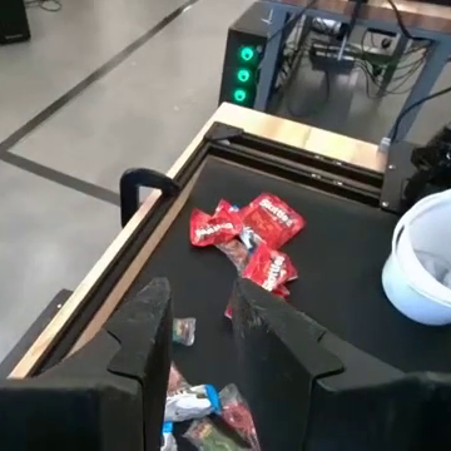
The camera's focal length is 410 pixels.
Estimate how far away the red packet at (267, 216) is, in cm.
63.5
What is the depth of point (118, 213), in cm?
186.9
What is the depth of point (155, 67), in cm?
284.9
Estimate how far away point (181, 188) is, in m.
0.675
